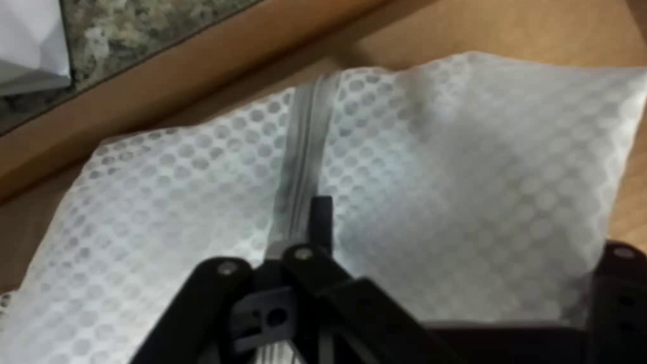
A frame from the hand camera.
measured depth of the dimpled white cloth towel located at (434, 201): 145 millimeters.
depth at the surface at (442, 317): 137 millimeters.
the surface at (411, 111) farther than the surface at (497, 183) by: 22 millimeters.
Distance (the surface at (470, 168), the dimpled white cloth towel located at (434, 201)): 15 millimeters.
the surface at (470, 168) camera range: 142 millimeters.
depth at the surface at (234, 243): 162 millimeters.
